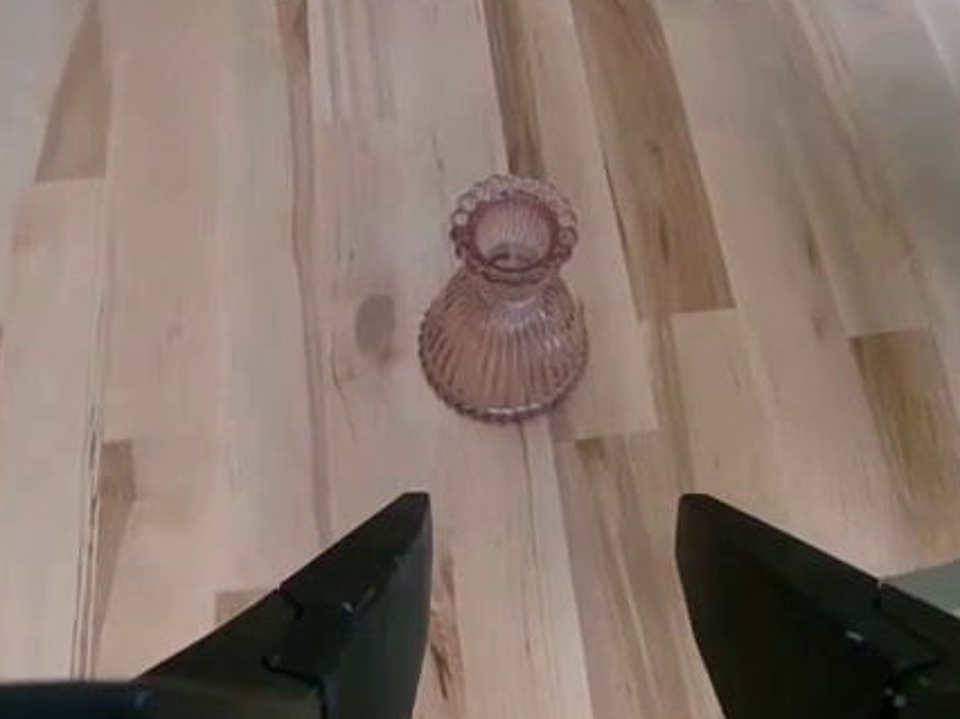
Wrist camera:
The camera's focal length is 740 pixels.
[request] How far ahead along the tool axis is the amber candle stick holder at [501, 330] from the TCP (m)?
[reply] approximately 0.161 m
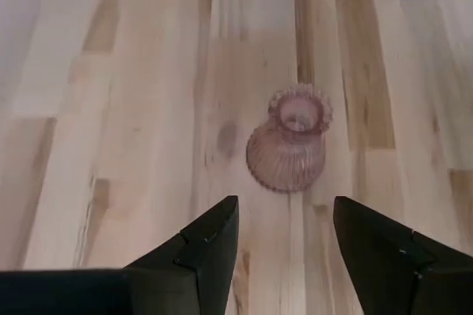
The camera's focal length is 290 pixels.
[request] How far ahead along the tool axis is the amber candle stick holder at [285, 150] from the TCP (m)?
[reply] approximately 0.107 m
